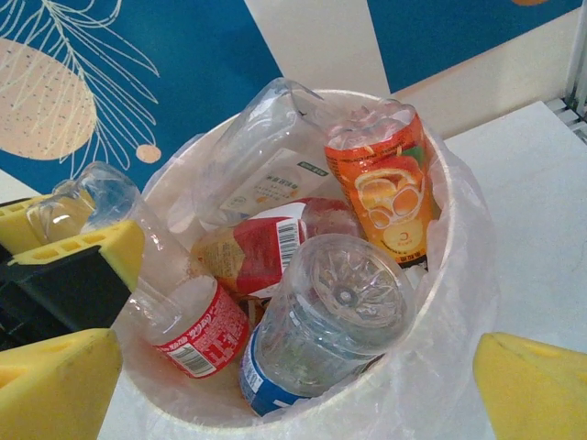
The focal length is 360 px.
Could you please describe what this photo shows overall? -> The photo looks down into a round, pale bin lined with a translucent plastic bag and holding several plastic bottles, most of them with colourful labels. Yellow and black gripper parts show at the left and right edges. Behind the bin is a blue surface with pale line drawings and rounded shapes.
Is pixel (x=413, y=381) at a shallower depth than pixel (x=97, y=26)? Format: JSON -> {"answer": true}
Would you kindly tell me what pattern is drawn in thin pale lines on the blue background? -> It is a leafy, frond-like pattern with curved strokes branching out.
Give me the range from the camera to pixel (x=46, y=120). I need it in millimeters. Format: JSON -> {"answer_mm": 462}
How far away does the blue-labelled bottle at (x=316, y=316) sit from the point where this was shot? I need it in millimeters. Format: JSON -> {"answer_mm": 183}
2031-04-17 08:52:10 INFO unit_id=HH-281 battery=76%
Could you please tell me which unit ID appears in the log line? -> The unit ID in the log line is HH-281.
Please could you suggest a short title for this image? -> Plastic Bottles Gathered in a Lined Bin.
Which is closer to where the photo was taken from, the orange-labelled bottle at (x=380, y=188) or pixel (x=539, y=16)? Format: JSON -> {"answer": "orange-labelled bottle at (x=380, y=188)"}
